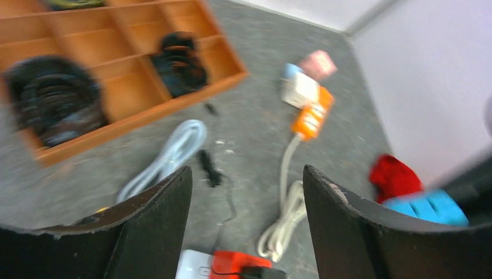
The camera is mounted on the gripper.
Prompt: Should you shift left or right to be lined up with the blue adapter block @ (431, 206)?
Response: right

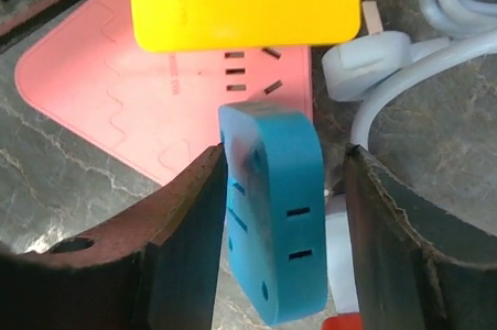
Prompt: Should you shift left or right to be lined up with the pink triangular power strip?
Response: left

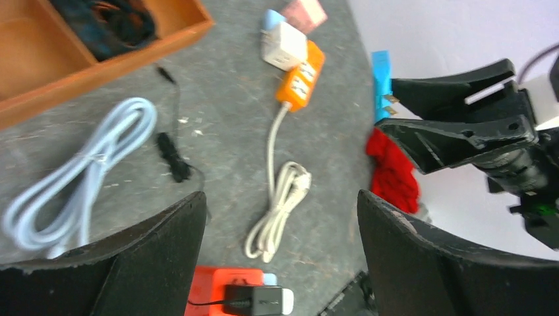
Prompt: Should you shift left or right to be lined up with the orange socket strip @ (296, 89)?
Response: right

